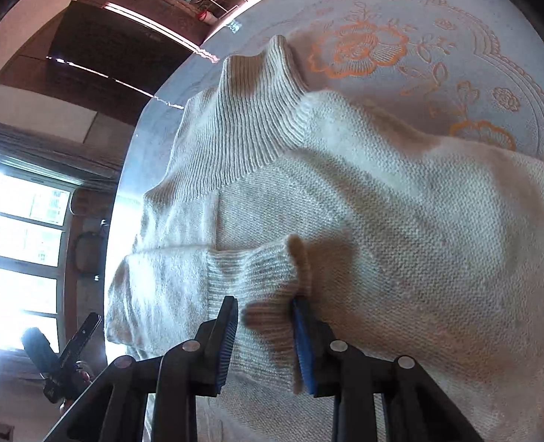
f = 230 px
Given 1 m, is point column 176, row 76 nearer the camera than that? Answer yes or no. yes
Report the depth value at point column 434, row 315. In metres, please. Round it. 0.08 m
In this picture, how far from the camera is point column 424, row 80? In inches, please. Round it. 4 in
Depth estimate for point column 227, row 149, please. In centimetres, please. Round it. 20 cm
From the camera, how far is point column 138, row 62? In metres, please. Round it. 2.35 m
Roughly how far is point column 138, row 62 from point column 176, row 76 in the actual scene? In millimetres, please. 3209 mm
